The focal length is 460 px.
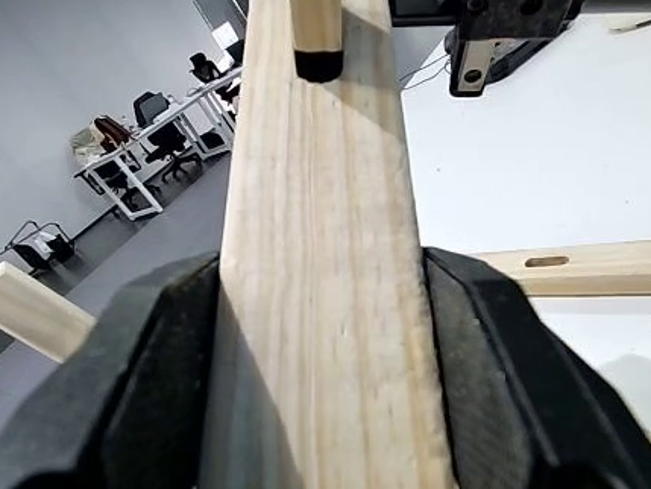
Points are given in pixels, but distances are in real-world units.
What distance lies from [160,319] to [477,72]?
0.505ft

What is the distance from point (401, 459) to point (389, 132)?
0.230ft

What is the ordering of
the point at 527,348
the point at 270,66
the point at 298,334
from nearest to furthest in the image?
the point at 527,348
the point at 298,334
the point at 270,66

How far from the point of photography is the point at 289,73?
11.8cm

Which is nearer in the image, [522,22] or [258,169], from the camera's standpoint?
[258,169]

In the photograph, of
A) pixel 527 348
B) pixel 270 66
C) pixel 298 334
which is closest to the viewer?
pixel 527 348

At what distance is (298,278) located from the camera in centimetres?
9.0

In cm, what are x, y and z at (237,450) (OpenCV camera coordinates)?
(-1.4, 3.3, 7.3)

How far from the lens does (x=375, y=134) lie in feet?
0.351

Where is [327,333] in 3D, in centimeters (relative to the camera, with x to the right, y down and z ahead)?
(0.0, 1.6, 8.3)

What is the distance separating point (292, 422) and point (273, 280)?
2.7 cm

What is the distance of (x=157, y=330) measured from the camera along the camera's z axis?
6.5cm

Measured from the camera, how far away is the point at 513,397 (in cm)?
5.4

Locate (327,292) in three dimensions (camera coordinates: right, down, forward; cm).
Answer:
(0.0, 0.9, 8.8)

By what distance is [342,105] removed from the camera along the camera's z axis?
0.368ft

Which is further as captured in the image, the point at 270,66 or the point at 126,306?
the point at 270,66

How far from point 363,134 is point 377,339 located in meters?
0.050

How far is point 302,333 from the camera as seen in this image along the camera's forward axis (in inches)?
3.27

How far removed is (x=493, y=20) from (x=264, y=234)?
0.112 m

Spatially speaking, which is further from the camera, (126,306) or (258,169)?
(258,169)

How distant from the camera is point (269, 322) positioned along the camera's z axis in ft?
0.277

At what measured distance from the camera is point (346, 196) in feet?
0.326
